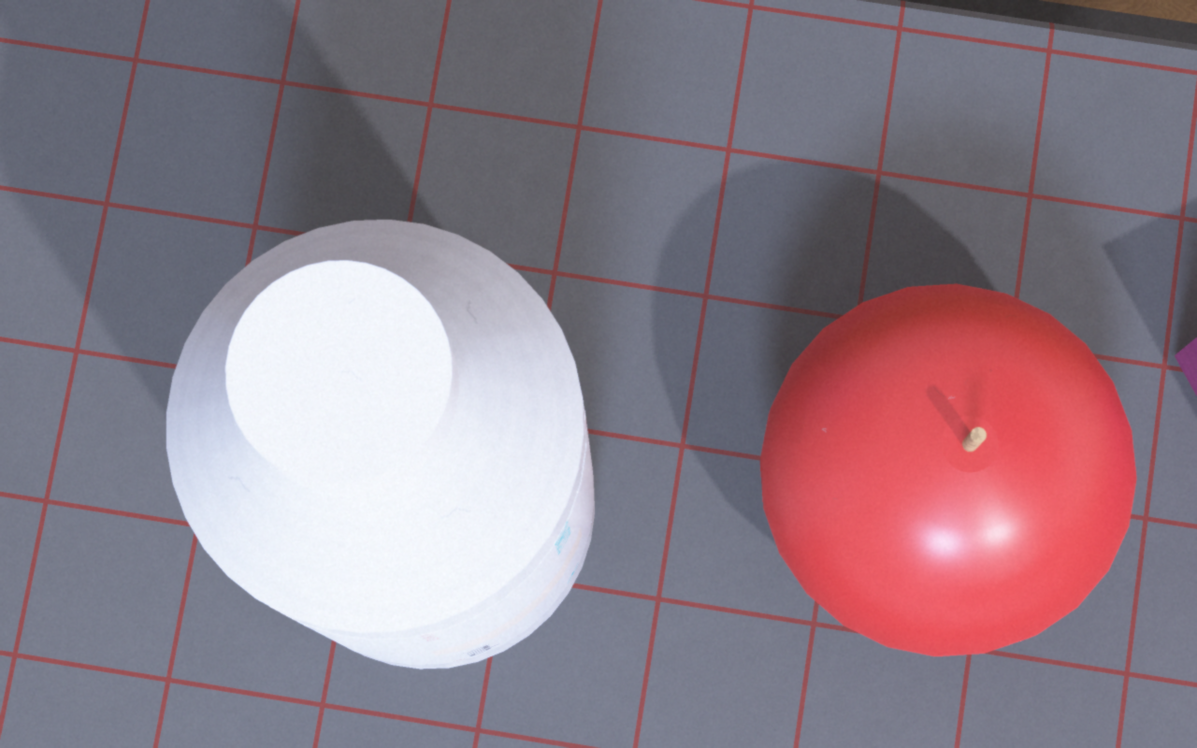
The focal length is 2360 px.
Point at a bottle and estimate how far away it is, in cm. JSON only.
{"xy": [386, 442], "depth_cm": 31.1}
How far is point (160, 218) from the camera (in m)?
0.464
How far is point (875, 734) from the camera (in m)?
0.444
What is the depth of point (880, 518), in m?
0.395
